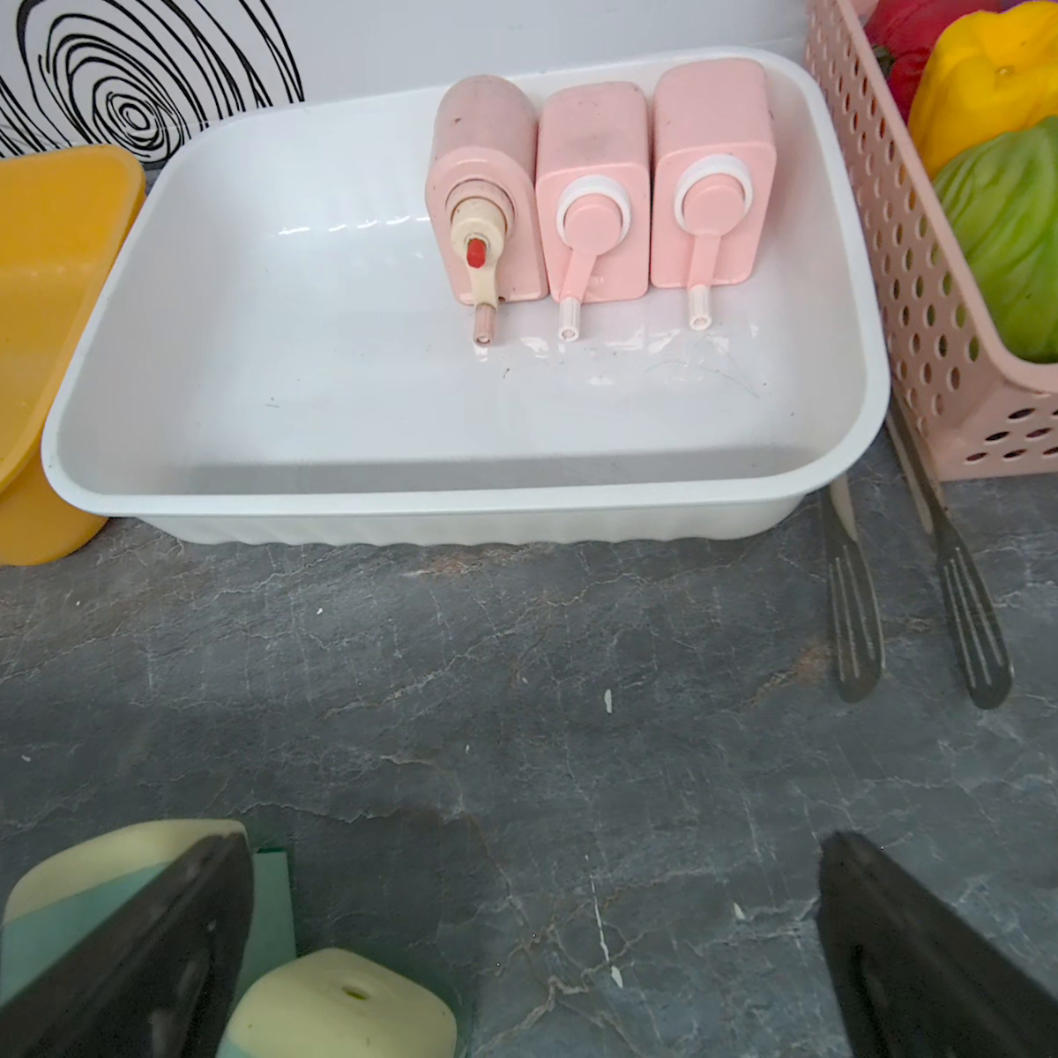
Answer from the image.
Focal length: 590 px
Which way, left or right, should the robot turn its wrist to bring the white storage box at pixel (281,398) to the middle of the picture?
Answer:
left
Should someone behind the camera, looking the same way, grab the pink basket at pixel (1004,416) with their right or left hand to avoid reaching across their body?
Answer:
right
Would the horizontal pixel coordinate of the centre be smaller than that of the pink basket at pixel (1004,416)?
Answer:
yes
